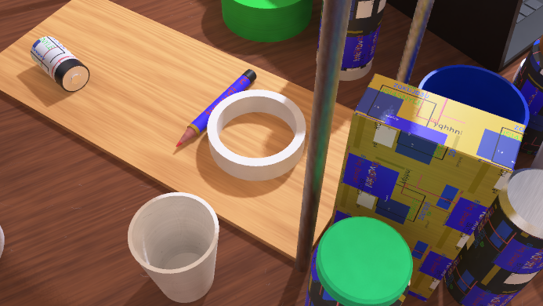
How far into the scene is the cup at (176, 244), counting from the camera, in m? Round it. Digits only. 0.44
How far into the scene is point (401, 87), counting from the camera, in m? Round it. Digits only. 0.31
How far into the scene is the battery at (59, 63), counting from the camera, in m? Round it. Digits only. 0.53
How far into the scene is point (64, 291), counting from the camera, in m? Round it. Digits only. 0.43
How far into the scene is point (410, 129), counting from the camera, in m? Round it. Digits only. 0.29
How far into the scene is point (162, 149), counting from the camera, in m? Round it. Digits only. 0.51
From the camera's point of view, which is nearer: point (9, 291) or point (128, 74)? point (9, 291)
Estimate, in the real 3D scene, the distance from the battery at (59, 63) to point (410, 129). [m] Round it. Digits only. 0.39
